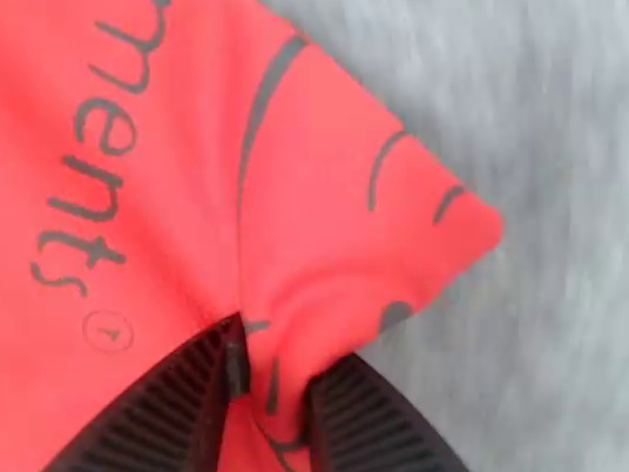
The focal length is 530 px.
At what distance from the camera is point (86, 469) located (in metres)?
0.08

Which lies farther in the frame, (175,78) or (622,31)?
(622,31)

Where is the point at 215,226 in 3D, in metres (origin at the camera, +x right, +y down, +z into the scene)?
(-0.026, -0.003, 0.135)

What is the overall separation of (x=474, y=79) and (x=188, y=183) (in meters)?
0.09

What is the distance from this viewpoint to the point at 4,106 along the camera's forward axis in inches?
4.95

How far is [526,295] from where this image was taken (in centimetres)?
17.5

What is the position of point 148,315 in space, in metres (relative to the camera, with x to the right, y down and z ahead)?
(-0.044, 0.021, 0.140)

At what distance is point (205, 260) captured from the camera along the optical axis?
0.14 metres

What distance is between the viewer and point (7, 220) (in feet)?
0.43

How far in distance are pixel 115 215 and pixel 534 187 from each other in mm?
123

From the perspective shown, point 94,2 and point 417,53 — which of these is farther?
point 417,53

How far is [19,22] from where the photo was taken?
0.393ft

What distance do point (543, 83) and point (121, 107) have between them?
0.12 metres

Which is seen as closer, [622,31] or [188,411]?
[188,411]

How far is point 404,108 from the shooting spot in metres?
0.15

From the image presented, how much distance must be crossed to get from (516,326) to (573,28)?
0.09 metres

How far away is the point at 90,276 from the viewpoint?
13.7 cm
